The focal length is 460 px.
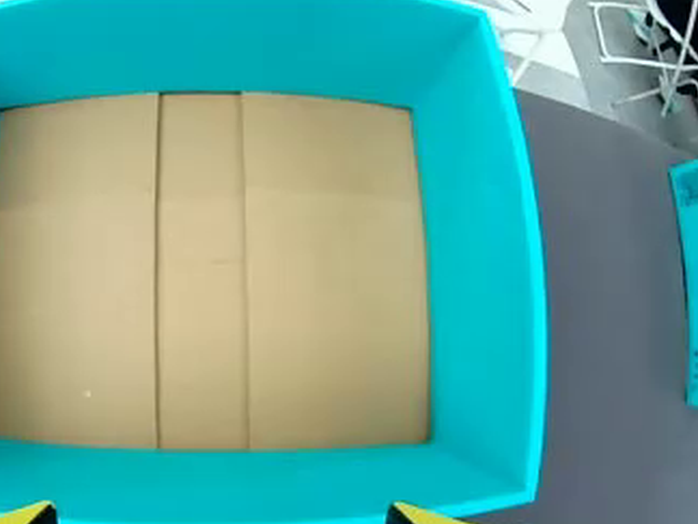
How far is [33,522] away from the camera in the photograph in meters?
0.07

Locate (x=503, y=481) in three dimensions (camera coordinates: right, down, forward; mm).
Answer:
(99, 123, 240)

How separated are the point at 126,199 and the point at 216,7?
0.520ft

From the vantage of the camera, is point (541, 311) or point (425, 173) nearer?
point (541, 311)

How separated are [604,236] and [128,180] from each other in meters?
0.47

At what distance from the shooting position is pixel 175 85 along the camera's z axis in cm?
32.5

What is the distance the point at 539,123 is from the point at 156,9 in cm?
37.8

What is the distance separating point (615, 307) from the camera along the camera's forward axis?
43.7 centimetres

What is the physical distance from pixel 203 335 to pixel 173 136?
0.16m

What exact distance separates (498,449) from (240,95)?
1.043ft

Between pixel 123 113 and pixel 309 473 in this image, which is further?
pixel 123 113

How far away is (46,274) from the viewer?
0.28m

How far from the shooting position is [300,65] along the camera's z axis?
320 mm

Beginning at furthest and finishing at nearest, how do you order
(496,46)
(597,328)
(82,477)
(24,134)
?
(597,328) > (24,134) > (496,46) > (82,477)

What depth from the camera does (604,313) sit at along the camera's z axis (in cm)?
43.0

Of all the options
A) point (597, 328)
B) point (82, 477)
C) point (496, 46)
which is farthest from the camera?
point (597, 328)

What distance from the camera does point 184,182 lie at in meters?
0.33

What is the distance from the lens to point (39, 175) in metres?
0.29

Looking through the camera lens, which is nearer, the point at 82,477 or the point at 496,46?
the point at 82,477

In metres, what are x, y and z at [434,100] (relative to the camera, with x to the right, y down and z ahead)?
(0.073, -0.128, 0.345)

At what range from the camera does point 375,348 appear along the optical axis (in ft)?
1.14

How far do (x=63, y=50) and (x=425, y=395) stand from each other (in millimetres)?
374

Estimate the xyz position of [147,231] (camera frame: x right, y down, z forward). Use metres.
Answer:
(-0.145, -0.025, 0.311)
